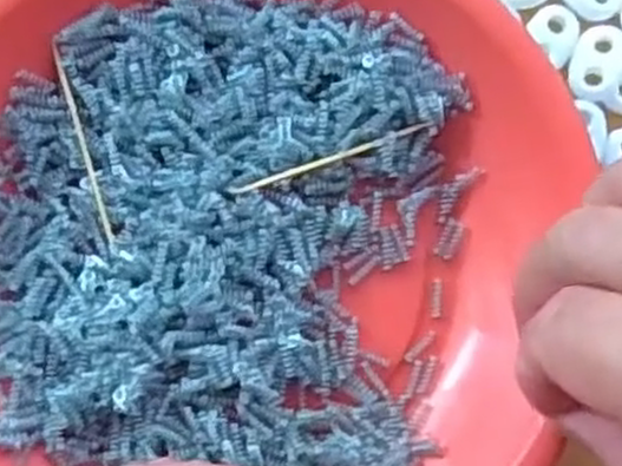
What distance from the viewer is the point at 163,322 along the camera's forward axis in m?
0.258

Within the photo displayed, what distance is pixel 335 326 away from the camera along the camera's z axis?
267 mm

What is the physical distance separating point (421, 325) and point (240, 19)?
0.336ft

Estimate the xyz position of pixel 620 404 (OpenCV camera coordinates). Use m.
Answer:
(0.061, 0.034, 0.185)

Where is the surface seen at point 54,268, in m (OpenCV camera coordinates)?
(-0.074, 0.010, 0.264)

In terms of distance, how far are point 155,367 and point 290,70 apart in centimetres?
9.2

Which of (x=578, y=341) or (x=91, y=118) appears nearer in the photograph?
(x=578, y=341)

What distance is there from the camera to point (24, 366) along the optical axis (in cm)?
25.7

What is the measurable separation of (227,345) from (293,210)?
0.043 meters

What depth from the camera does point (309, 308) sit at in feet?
0.869

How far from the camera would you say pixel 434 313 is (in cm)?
27.2

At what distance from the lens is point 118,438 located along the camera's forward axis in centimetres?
26.0

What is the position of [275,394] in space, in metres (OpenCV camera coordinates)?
(-0.010, 0.045, 0.259)

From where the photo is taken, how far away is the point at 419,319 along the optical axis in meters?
0.272

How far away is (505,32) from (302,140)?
62mm

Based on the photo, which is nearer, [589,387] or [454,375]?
[589,387]

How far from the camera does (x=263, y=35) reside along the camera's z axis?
0.875ft

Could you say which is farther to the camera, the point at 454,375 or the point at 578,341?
the point at 454,375

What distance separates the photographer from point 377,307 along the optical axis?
271mm
